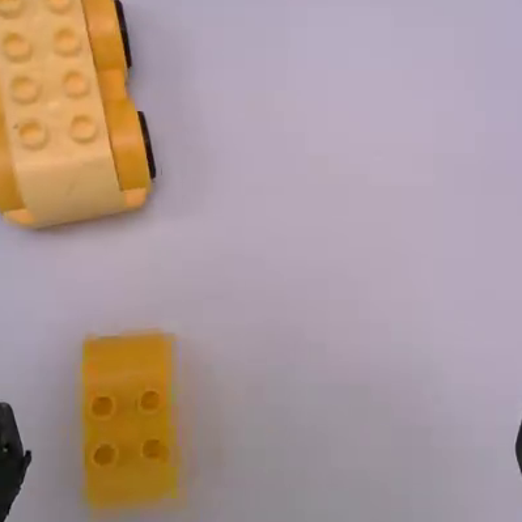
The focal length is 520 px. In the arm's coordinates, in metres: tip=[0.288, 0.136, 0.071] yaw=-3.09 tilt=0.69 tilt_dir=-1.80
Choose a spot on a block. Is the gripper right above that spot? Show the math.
Block: at (130, 419)
Spot straight below the gripper: (208, 389)
Gap right in the image ≈ -0.028 m
Gap up in the image ≈ -0.008 m
Image right, in the arm's axes = (cos(yaw), sin(yaw)) = (cos(-3.09), sin(-3.09)) = (-0.999, -0.052)
Image up, in the arm's axes = (-sin(yaw), cos(yaw)) = (0.052, -0.999)
Move = gap right × image right + gap up × image up = -0.028 × (-0.999, -0.052) + (-0.008) × (0.052, -0.999) = (0.028, 0.009) m
Target = tip + move = (0.288, 0.136) + (0.028, 0.009) = (0.316, 0.145) m
Length of the move = √(0.028² + 0.009²) = 0.029 m
Lined up (within 0.02 m)? 0.029 ≥ 0.02, so no
